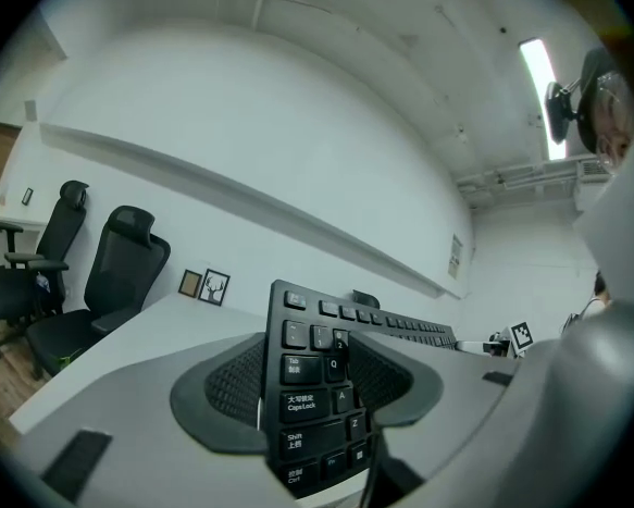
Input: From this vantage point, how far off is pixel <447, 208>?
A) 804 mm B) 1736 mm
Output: B
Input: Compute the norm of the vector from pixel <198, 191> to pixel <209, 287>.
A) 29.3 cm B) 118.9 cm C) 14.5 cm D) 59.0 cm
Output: D
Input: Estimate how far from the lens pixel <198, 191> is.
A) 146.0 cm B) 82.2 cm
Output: B
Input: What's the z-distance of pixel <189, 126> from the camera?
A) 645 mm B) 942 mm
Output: A
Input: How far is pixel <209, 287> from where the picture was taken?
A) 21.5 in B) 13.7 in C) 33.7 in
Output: C
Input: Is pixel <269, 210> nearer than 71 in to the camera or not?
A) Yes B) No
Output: A
